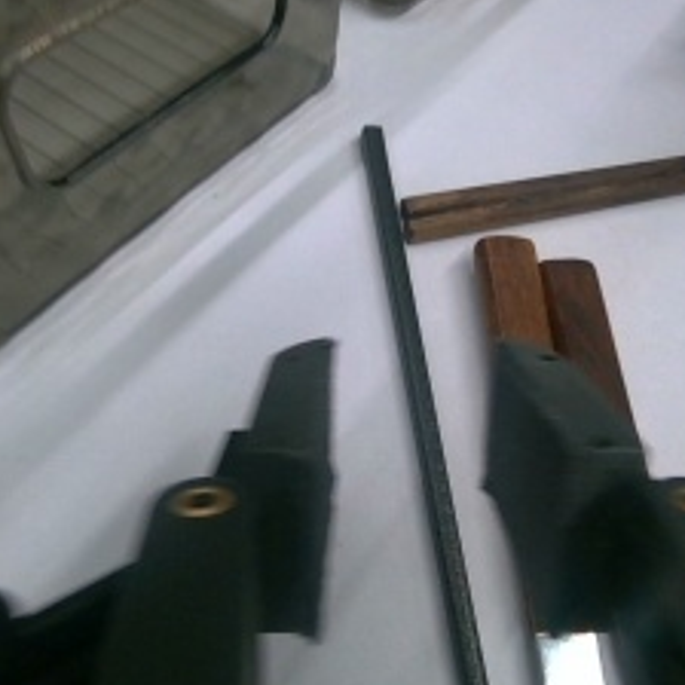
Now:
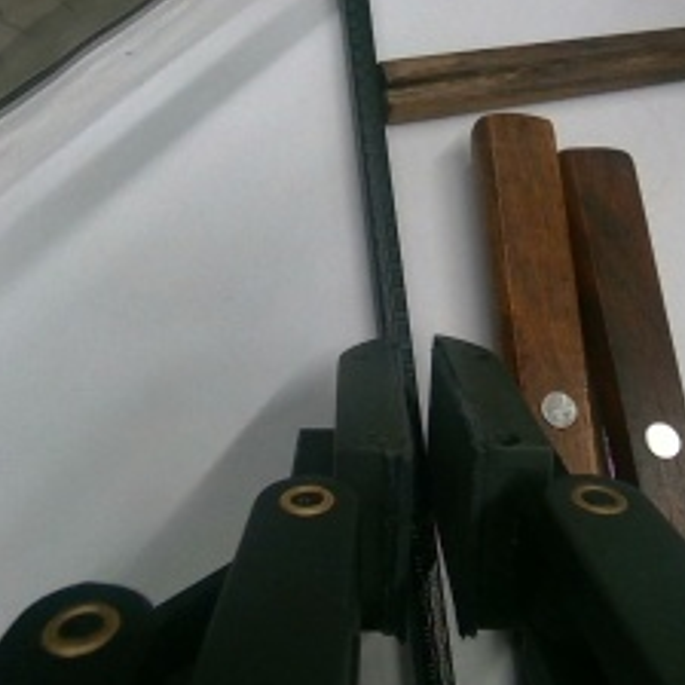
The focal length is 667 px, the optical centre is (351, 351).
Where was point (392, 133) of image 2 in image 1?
[414, 250]
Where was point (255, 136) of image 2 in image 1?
[311, 255]
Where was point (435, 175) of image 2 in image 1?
[448, 280]
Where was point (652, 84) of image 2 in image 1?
[610, 206]
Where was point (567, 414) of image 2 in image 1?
hidden
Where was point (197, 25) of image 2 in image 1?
[264, 174]
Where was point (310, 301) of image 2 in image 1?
[358, 377]
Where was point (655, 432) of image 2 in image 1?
hidden
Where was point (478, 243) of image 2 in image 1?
[481, 331]
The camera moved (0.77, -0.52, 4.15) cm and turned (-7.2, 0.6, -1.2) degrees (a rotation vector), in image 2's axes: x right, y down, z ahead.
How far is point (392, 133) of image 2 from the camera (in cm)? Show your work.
In image 1: (414, 250)
Lens distortion: small
Corrected for the turn = (414, 250) rotated by (7.2, -0.6, 1.2) degrees = (412, 164)
Shift in y = 164 - 133 = 31 px
Pixels from centre = 164 - 351 = -187 px
Depth = (focal length * move down - pixels from centre * move ahead) / shift = (667 * (-0.52) - (-187) * 4.15) / 31 = (-346.84 - (-776.05)) / 31 = 429.21 / 31 = 13.8 cm
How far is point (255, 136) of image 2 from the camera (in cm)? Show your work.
In image 1: (311, 255)
Lens distortion: small
Corrected for the turn = (311, 255) rotated by (7.2, -0.6, 1.2) degrees = (306, 166)
Shift in x = 306 - 255 = 51 px
Pixels from centre = 306 - 351 = -45 px
Depth = (focal length * move right - pixels from centre * move ahead) / shift = (667 * 0.77 - (-45) * 4.15) / 51 = (513.59 - (-186.75)) / 51 = 700.34 / 51 = 13.7 cm
